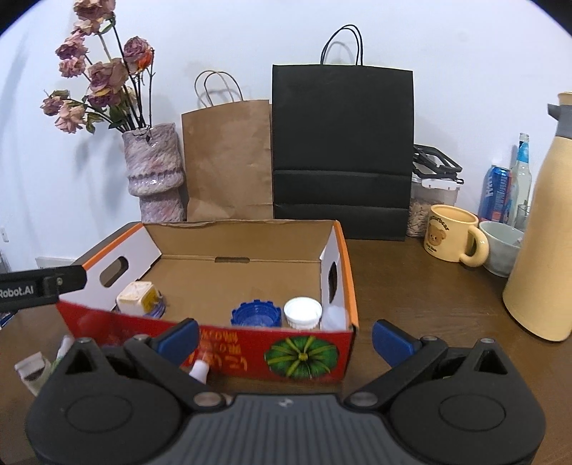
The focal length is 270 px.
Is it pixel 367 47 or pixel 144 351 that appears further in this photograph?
pixel 367 47

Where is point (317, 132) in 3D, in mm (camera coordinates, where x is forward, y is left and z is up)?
(421, -52, 217)

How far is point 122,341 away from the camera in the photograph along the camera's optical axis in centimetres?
22.2

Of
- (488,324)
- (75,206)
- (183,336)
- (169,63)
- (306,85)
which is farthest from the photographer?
(75,206)

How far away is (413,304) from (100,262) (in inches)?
16.68

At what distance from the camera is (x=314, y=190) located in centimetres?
46.5

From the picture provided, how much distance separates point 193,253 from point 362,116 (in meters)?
0.37

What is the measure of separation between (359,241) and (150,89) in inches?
23.76

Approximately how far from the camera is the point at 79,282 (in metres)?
0.15

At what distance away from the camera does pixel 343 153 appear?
1.414 feet

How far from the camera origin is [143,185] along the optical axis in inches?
19.01

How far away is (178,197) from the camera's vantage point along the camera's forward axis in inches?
22.21

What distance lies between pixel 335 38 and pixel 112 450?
2.090 feet

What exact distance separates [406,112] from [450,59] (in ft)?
0.82

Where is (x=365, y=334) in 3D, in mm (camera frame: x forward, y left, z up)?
(274, -85, -83)

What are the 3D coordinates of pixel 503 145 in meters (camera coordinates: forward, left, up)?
(0.448, -0.533, 0.278)

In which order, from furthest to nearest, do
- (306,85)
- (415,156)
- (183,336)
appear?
(415,156) > (306,85) > (183,336)

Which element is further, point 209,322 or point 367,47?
point 367,47

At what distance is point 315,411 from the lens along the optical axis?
5.2 centimetres

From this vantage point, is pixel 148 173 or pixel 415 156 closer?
pixel 415 156

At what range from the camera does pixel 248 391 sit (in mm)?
211

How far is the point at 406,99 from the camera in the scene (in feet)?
1.19

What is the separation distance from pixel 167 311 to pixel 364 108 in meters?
0.44
